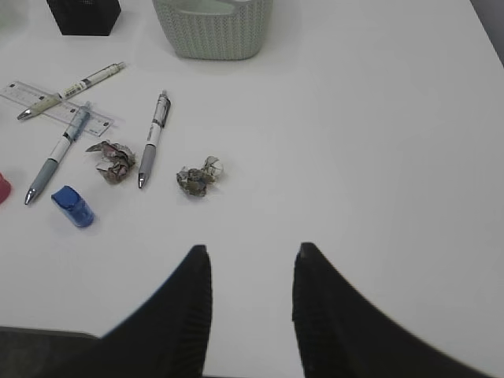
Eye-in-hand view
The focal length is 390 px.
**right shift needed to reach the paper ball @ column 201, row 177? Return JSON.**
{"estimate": false}

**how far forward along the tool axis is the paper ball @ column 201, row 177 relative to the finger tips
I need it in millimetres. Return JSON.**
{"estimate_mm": 257}

